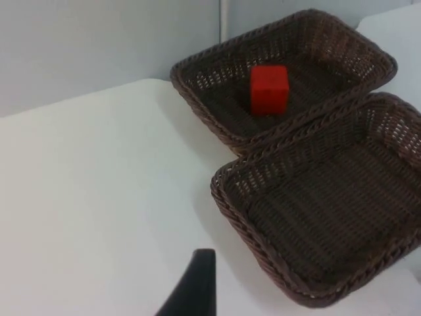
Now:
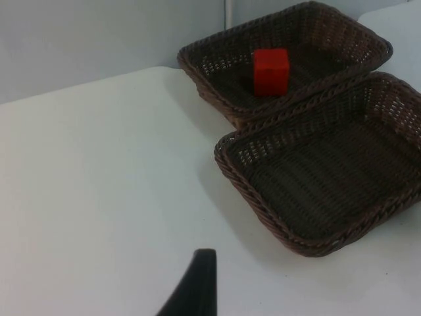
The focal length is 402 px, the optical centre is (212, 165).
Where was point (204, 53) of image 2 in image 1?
[199, 69]
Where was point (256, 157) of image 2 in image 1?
[254, 186]
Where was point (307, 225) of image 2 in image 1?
[308, 263]
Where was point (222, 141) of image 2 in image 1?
[219, 173]
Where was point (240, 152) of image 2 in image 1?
[237, 183]
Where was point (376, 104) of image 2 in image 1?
[379, 126]
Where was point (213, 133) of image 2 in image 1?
[209, 157]
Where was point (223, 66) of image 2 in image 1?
[219, 81]
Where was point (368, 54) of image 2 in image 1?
[370, 69]
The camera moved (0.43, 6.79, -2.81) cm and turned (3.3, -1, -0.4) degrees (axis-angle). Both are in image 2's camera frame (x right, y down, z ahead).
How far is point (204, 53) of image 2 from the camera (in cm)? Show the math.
Match in image 1: (199, 69)
Lens distortion: small
Corrected for the turn = (199, 69) rotated by (-3.3, 1, 0.4) degrees = (207, 93)
Parallax in y = 93 - 53 = 40 px
Pixels from centre = 93 - 165 = -72 px
Depth = (focal length · move down - pixels from centre · move ahead) / parallax = (402 · 6.79 - (-72) · (-2.81)) / 40 = (2729.58 - 202.32) / 40 = 2527.26 / 40 = 63.2 cm
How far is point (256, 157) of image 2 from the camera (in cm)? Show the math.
Match in image 1: (254, 186)
Lens distortion: small
Corrected for the turn = (254, 186) rotated by (-3.3, 1, 0.4) degrees = (261, 210)
Parallax in y = 210 - 157 = 53 px
Pixels from centre = 210 - 165 = 45 px
Depth = (focal length · move down - pixels from centre · move ahead) / parallax = (402 · 6.79 - 45 · (-2.81)) / 53 = (2729.58 - (-126.45)) / 53 = 2856.03 / 53 = 53.9 cm
